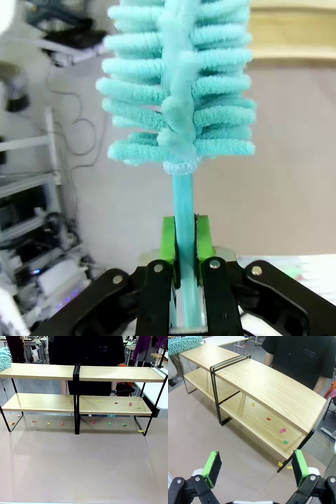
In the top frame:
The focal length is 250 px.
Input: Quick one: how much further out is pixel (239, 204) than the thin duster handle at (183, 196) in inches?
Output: 16.5 inches
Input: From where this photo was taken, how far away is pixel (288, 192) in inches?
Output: 19.5 inches
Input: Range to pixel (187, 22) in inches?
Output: 3.5 inches
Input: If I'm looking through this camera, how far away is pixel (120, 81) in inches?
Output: 4.1 inches
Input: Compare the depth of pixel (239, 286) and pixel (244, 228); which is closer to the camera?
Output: Pixel (239, 286)
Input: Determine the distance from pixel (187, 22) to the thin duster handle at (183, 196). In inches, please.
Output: 3.0 inches
